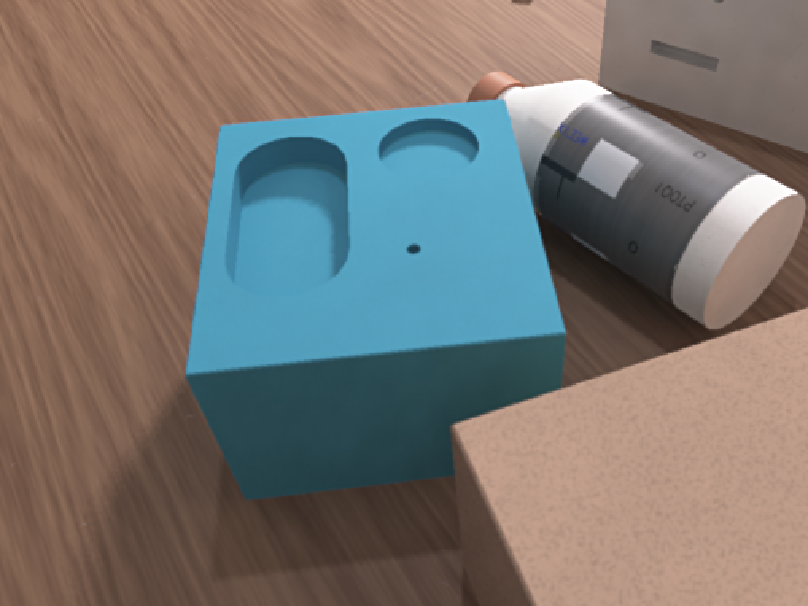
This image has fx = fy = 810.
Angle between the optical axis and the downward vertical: 45 deg
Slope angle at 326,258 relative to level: 0 deg
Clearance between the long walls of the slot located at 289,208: 4 cm
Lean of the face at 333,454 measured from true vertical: 0 deg
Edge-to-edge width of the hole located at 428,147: 4 cm
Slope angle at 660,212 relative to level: 49 deg
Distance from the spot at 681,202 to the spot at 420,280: 11 cm
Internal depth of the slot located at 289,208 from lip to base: 1 cm
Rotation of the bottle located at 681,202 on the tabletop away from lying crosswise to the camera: 52 deg
